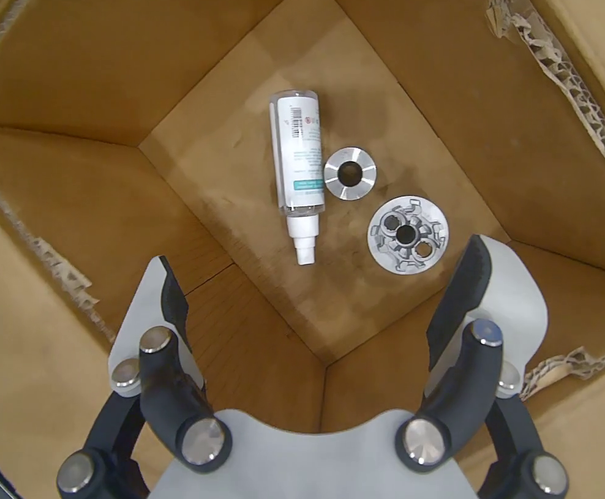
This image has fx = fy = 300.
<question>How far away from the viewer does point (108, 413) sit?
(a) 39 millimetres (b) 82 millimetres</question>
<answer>(b)</answer>
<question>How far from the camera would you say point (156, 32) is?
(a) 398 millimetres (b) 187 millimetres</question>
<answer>(b)</answer>
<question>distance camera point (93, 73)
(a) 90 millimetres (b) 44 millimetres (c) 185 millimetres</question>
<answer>(c)</answer>
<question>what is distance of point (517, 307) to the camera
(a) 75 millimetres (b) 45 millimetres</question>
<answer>(a)</answer>
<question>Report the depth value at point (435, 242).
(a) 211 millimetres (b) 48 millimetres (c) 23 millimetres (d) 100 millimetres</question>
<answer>(a)</answer>
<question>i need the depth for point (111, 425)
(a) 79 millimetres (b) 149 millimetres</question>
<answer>(a)</answer>
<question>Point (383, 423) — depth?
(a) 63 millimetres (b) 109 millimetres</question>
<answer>(a)</answer>
